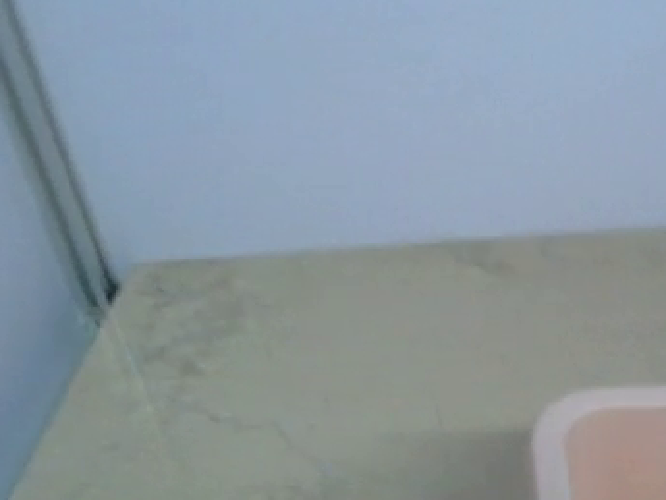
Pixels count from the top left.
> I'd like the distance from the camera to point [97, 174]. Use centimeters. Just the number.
66.6
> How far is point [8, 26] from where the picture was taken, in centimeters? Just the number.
58.7
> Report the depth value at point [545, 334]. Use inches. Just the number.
21.2
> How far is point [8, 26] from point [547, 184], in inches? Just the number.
17.0
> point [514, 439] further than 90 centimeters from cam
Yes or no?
no
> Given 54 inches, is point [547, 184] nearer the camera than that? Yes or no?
yes
